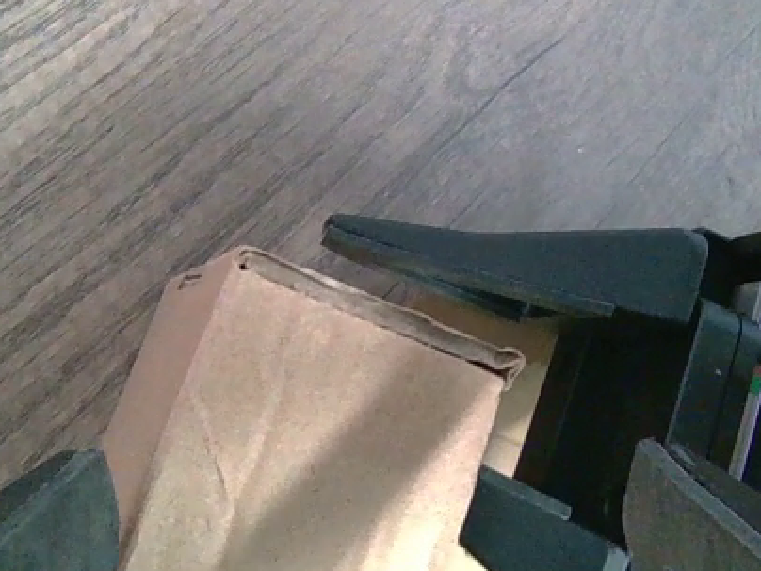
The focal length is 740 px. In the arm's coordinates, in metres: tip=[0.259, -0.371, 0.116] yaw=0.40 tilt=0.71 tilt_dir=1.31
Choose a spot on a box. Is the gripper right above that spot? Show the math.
Box: at (298, 432)
Going straight down, the gripper lands at: (277, 445)
Offset right in the image ≈ 0.004 m
Offset up in the image ≈ 0.002 m
Image right, in the arm's axes = (cos(yaw), sin(yaw)) = (cos(0.40), sin(0.40)) = (0.921, 0.389)
Image up, in the arm's axes = (-sin(yaw), cos(yaw)) = (-0.389, 0.921)
Move = offset right × image right + offset up × image up = 0.004 × (0.921, 0.389) + 0.002 × (-0.389, 0.921) = (0.003, 0.003) m
Target = tip + move = (0.259, -0.371) + (0.003, 0.003) = (0.262, -0.368) m
Distance to move = √(0.003² + 0.003²) = 0.004 m
Lined up (within 0.02 m)? 0.004 < 0.02, so yes
